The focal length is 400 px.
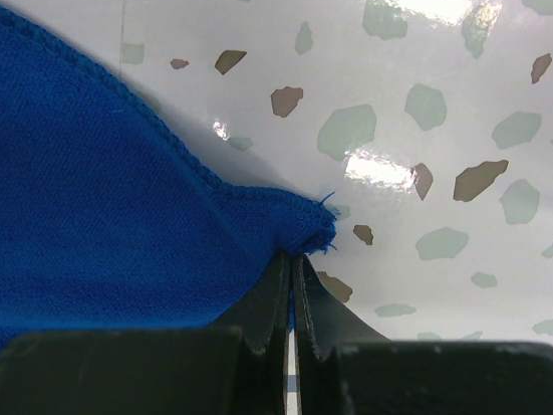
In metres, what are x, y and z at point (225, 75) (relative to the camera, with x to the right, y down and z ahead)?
(-0.015, -0.040, 0.121)

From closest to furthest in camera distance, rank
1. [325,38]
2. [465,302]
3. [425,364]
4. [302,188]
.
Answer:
1. [425,364]
2. [325,38]
3. [302,188]
4. [465,302]

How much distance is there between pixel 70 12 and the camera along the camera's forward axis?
0.11m

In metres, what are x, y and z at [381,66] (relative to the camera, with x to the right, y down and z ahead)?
(0.032, -0.042, 0.119)

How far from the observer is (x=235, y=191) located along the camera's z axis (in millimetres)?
135

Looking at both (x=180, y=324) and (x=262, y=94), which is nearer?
(x=262, y=94)

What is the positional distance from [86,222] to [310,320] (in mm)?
97

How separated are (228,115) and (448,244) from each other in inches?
3.68

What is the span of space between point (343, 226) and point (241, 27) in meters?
0.07

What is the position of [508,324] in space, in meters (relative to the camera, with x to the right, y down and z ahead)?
(0.101, 0.051, 0.164)

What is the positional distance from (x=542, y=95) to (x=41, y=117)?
157mm

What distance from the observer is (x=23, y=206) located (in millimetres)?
140

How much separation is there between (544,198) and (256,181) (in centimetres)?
10.4

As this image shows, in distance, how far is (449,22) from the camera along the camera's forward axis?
0.369 feet

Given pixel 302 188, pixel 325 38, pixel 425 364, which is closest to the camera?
pixel 425 364

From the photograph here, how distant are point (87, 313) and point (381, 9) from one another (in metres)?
0.15

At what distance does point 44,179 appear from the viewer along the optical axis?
0.14 metres

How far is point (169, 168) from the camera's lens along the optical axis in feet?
0.43

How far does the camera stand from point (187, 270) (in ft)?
0.49

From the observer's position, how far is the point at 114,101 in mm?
122

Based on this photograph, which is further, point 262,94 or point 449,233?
point 449,233

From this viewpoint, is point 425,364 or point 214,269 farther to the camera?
point 214,269

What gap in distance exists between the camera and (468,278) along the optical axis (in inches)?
6.05
